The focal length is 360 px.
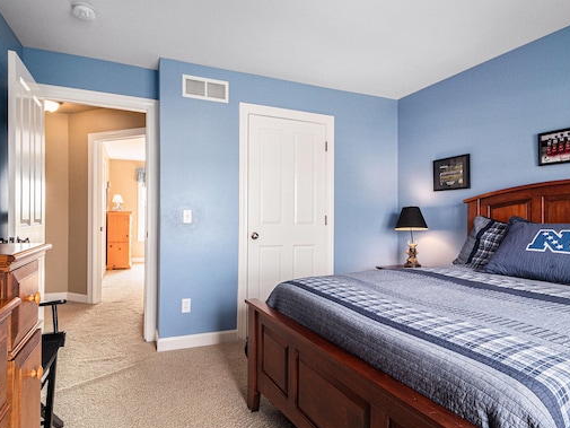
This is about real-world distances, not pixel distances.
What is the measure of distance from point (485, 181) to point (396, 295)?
2012 mm

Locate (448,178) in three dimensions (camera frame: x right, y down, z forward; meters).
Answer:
(1.54, -0.33, 3.42)

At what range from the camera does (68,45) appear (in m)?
2.73

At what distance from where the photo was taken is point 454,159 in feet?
11.0

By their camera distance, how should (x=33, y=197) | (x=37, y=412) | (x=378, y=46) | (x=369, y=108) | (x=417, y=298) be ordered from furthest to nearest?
(x=369, y=108), (x=378, y=46), (x=33, y=197), (x=417, y=298), (x=37, y=412)

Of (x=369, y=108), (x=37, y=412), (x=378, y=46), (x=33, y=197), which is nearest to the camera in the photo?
(x=37, y=412)

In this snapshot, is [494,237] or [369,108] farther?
[369,108]

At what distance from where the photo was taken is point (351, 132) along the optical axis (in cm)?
379

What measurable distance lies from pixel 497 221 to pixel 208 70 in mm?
2657

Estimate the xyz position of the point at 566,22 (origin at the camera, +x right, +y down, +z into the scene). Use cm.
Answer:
(190, -130, 251)

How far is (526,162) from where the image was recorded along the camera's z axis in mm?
2816

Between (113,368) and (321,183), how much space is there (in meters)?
2.42

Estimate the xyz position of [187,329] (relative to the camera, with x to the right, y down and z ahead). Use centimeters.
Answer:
(-84, 100, 303)

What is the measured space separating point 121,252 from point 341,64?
609 centimetres

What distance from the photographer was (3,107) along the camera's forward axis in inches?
90.4

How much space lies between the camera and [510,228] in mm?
2346

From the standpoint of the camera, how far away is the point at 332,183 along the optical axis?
145 inches

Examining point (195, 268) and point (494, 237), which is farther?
point (195, 268)

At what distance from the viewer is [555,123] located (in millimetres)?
2635

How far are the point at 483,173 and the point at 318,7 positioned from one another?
6.43 ft

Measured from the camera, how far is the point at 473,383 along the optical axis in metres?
0.89

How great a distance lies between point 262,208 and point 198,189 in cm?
63
